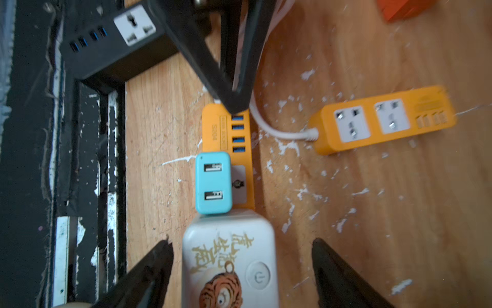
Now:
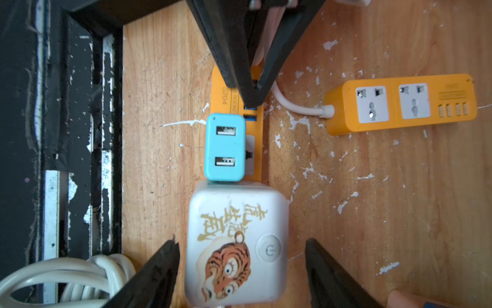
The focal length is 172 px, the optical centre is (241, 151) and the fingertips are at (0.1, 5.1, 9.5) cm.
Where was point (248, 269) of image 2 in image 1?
[240, 298]
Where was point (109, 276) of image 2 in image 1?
out of view
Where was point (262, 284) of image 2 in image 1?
out of view
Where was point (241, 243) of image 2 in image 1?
[231, 272]
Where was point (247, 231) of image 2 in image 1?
[236, 260]
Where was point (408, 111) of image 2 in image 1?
[387, 126]
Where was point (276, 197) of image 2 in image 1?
[262, 224]
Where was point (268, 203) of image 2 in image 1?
[254, 231]
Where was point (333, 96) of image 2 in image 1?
[316, 119]
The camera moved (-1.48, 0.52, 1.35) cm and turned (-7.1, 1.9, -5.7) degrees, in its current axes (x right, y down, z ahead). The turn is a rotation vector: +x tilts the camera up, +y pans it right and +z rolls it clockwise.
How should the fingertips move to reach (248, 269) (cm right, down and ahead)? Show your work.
In image 1: (240, 298)
Lens distortion: small
With the camera's turn undone = (240, 298) rotated by (7.1, -1.9, 5.7) degrees = (222, 264)
Shift in x = 222 - 248 = -26 px
Pixels from centre = 222 - 241 = -19 px
Depth = (focal length × move right - pixels from centre × move ahead) / shift = (172 × (-1.48) - (-19) × 1.35) / (-26) = (-254.56 - (-25.65)) / (-26) = -228.91 / (-26) = 8.8 cm
Right of the camera ≈ 0.4 cm
Down from the camera ≈ 5.7 cm
Offset = (right, down, depth) - fingertips = (0.4, 5.7, 8.8) - (0.1, 5.1, 9.5) = (0.3, 0.6, -0.7) cm
Would closing now pinch that exact spot? yes
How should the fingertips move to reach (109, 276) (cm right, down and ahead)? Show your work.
In image 1: out of view, so can't triangulate
Depth ≈ 14.6 cm
Right of the camera ≈ -11.2 cm
Down from the camera ≈ 9.9 cm
Offset = (right, down, depth) - fingertips = (-11.2, 9.9, 14.6) - (0.1, 5.1, 9.5) = (-11.3, 4.8, 5.1) cm
Would closing now pinch that exact spot? no
